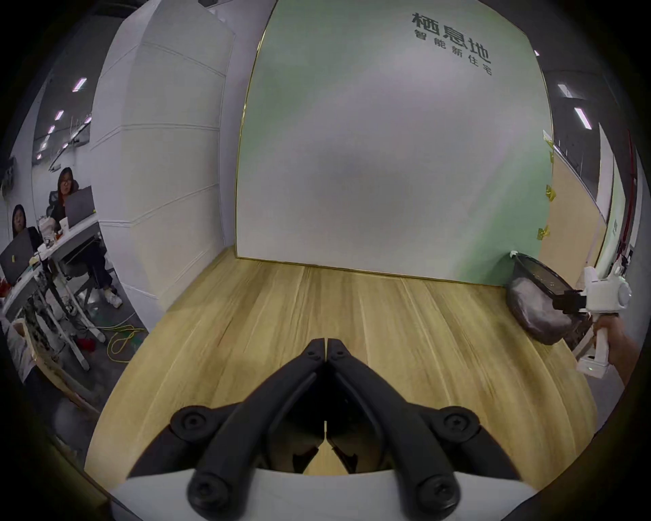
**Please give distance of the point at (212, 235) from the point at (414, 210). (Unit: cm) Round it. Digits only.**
54

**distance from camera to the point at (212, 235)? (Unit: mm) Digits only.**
460

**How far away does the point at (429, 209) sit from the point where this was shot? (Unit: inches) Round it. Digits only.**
18

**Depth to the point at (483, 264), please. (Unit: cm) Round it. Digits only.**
51

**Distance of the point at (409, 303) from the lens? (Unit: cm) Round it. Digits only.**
43

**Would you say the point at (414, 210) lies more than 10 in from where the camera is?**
yes

